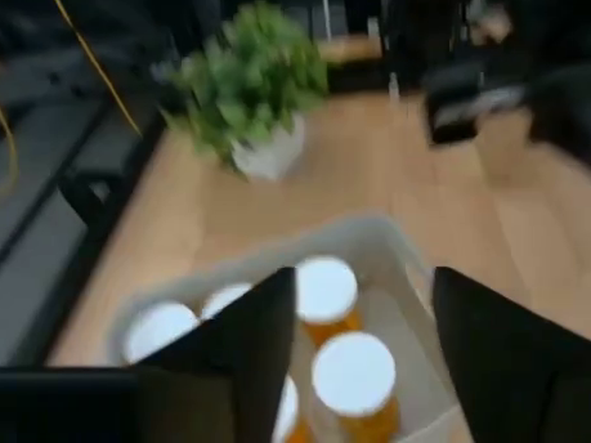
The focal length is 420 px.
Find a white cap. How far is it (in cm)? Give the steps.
Position in the image: (353, 370)
Opposite edges: (354, 332), (354, 416)
Apparent size = 416 - 332 = 84 px
Physical size ≈ 3.8 cm
Distance = focal length · physical size / apparent size = 420 · 3.8 / 84 = 19.0 cm
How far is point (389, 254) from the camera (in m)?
0.289
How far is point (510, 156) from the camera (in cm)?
40.8
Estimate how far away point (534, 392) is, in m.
0.060
